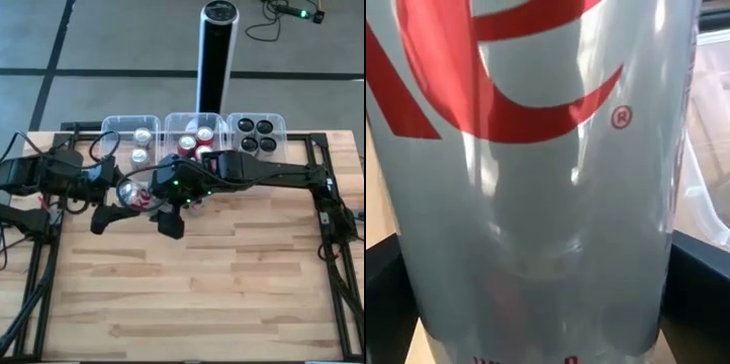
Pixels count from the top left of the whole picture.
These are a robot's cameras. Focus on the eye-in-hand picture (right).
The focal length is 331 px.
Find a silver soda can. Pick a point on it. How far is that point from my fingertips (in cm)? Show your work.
Where the fingertips would meet: pixel (539, 238), depth ≈ 10.9 cm
Silver soda can: pixel (520, 152), depth ≈ 5.5 cm
Ahead = object depth - fingertip depth = 5.5 - 10.9 = -5.4 cm
Right of the fingertips ≈ -0.8 cm
Down from the fingertips ≈ -2.3 cm
Straight-line distance = √(ahead² + right² + down²) = √((-5.4)² + (-0.8)² + (-2.3)²) = 5.9 cm
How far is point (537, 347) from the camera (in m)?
0.070
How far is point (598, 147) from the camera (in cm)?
5.6
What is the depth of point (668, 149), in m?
0.061
